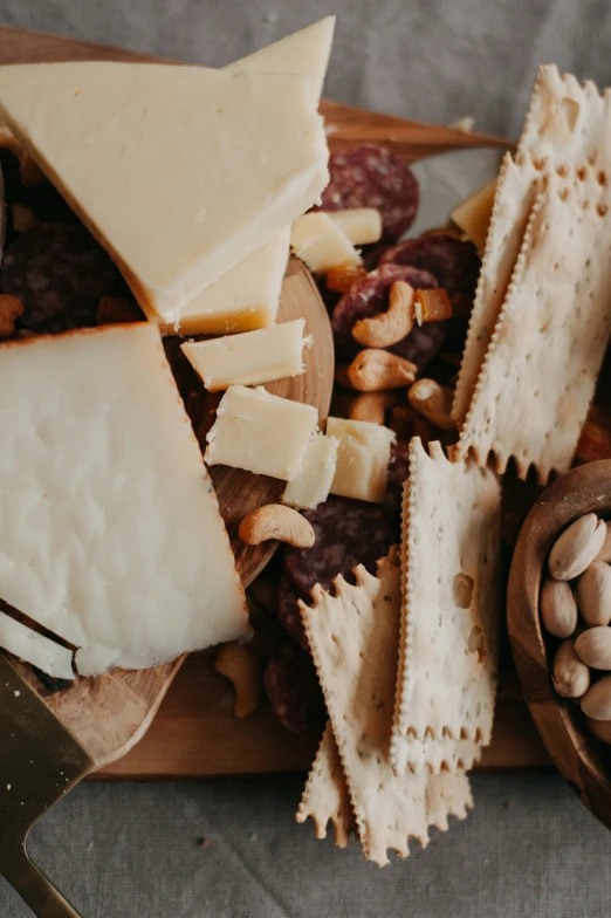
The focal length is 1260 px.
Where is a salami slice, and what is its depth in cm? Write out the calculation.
Pixel: (378, 302)
Opposite edges: (338, 302), (444, 329)
Size in pixels = sqrt((444 - 338)^2 + (329 - 302)^2) = 109 px
Physical size ≈ 3.7 cm
Distance = focal length * physical size / size in pixels = 1260 * 3.7 / 109 = 42.8 cm
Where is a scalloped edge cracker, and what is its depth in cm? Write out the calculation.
Pixel: (370, 708)
Opposite edges: (340, 577), (407, 854)
Size in pixels = sqrt((407 - 340)^2 + (854 - 577)^2) = 285 px
Physical size ≈ 9.0 cm
Distance = focal length * physical size / size in pixels = 1260 * 9.0 / 285 = 39.8 cm
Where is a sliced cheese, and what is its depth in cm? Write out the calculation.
Pixel: (248, 356)
Opposite edges: (192, 365), (302, 346)
Size in pixels = sqrt((302 - 192)^2 + (365 - 346)^2) = 112 px
Physical size ≈ 3.6 cm
Distance = focal length * physical size / size in pixels = 1260 * 3.6 / 112 = 40.5 cm
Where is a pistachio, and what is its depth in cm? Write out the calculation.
Pixel: (577, 547)
Opposite edges: (554, 577), (598, 519)
Size in pixels = sqrt((598 - 554)^2 + (577 - 519)^2) = 73 px
Physical size ≈ 2.2 cm
Distance = focal length * physical size / size in pixels = 1260 * 2.2 / 73 = 38.0 cm
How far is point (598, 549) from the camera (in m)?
0.384
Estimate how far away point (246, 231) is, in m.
0.390
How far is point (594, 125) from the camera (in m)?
0.427
